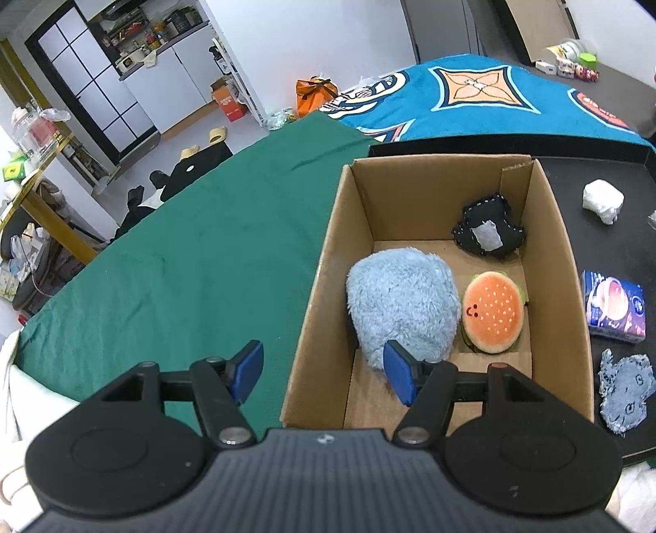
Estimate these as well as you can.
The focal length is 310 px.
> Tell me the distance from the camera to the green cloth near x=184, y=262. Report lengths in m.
0.40 meters
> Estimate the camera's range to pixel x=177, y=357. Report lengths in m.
0.31 meters
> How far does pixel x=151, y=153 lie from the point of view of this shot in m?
2.14 meters
